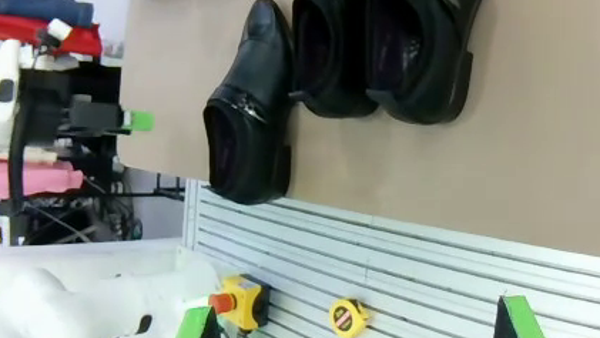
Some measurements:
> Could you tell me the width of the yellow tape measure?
around 6.0 cm
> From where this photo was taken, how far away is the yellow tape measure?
around 74.6 cm
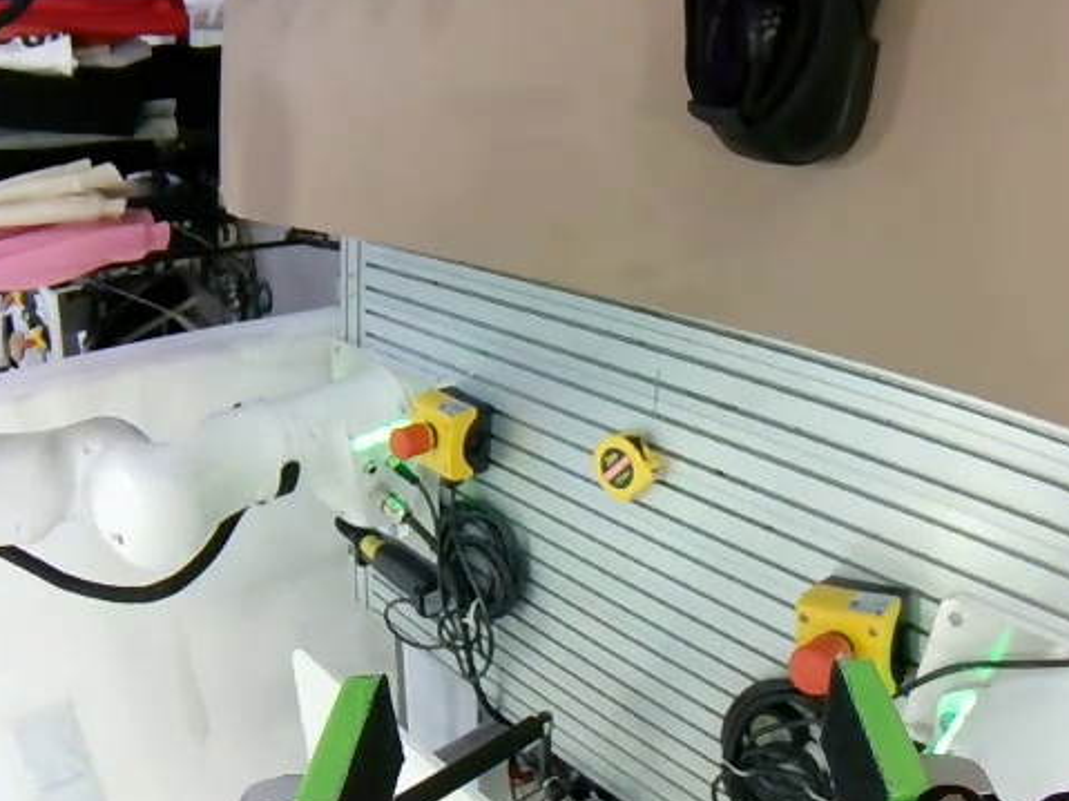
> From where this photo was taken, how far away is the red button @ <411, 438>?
around 83.0 cm
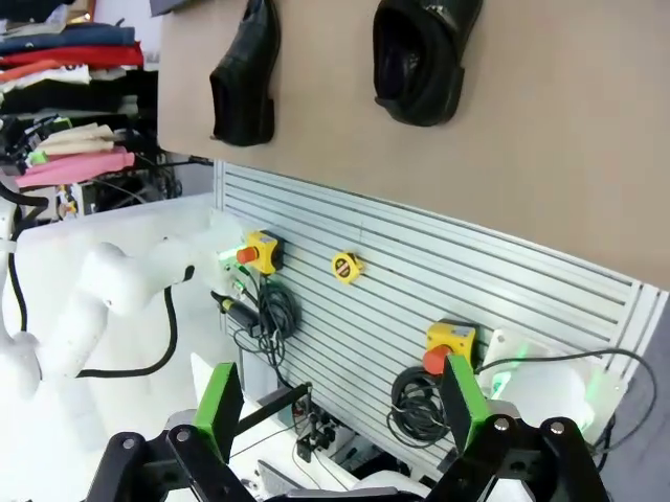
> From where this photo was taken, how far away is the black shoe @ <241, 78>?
around 51.3 cm
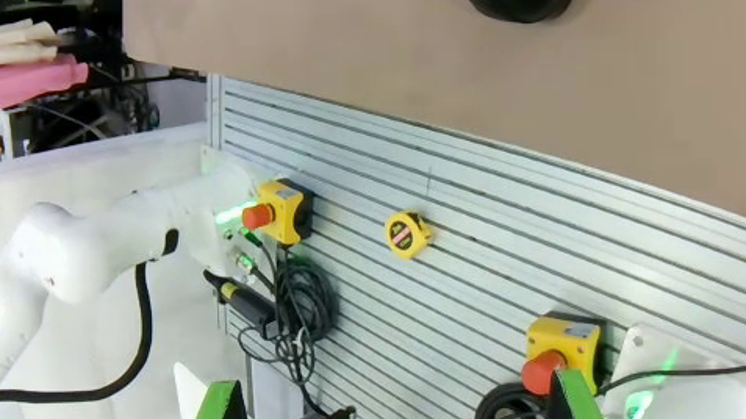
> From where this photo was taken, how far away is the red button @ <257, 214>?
around 83.1 cm
